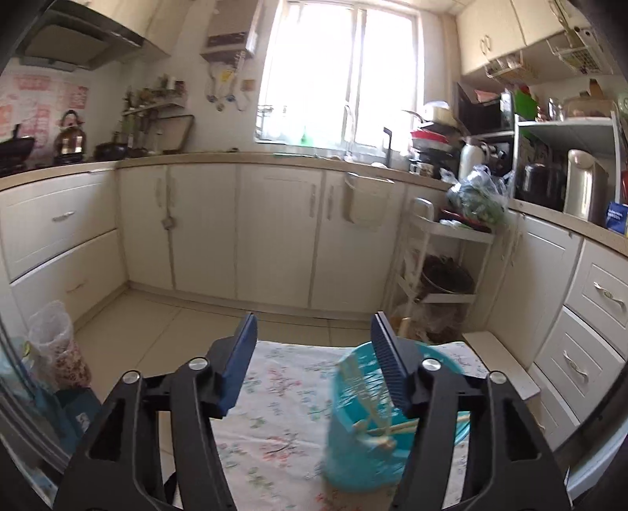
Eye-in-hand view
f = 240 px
[INFO] far object pixel <256, 308> vs pixel <280, 340>: pixel <256, 308>
[INFO] measured distance pixel <130, 339> to pixel <300, 375> (cm): 97.5
[INFO] farther one between pixel <300, 375> and pixel <306, 208>: pixel <306, 208>
[INFO] Euclidean distance pixel <338, 164> to pixel <306, 208> (cm): 23.7
[INFO] pixel <360, 240> camera depth (cm): 107.8
[INFO] pixel <130, 339> depth (cm): 83.3
